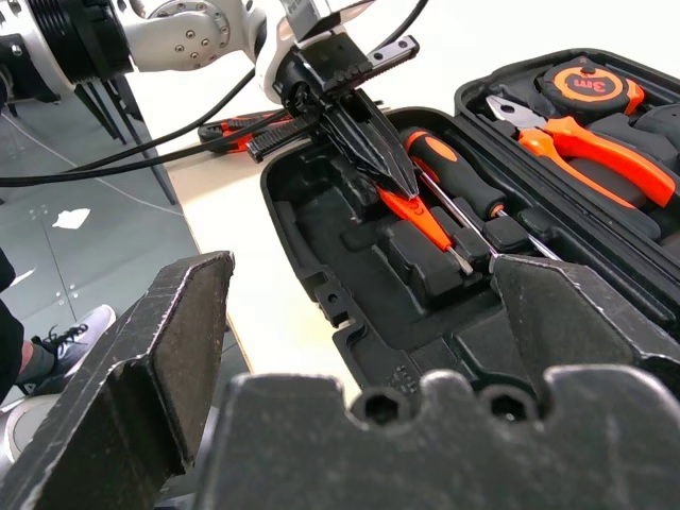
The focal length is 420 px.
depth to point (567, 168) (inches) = 9.7
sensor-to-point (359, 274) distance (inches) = 9.4
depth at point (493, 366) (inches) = 7.1
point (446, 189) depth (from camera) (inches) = 10.2
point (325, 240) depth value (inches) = 10.1
